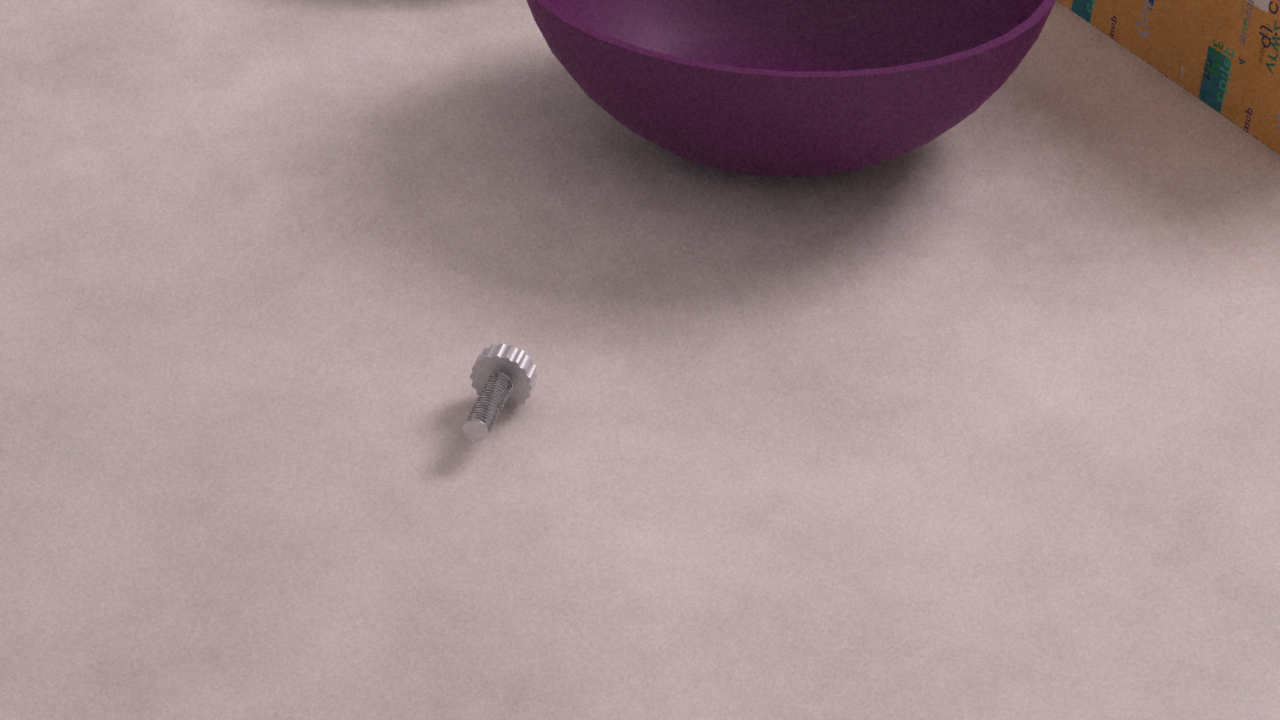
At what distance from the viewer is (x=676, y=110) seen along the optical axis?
491mm

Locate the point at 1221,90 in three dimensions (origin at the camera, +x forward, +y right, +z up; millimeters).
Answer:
(565, 168, 78)

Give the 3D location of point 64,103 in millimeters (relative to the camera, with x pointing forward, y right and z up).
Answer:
(563, -165, 74)

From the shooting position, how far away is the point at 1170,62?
1.918ft

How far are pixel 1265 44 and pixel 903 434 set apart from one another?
188 mm

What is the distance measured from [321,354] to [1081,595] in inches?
7.21

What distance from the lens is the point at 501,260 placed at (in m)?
0.496

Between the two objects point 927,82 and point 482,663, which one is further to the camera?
point 927,82

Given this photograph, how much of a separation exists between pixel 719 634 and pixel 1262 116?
0.861 feet

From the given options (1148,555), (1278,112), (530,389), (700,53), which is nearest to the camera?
(1148,555)

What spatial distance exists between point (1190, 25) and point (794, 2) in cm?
11.7

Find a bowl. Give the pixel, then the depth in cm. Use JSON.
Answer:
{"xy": [790, 103], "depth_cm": 47.8}

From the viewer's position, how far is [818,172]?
51.6cm

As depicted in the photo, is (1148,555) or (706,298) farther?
(706,298)

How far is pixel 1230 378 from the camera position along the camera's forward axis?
1.503ft

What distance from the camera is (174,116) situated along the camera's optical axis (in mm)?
557

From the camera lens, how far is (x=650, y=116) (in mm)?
500

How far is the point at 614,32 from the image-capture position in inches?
22.47
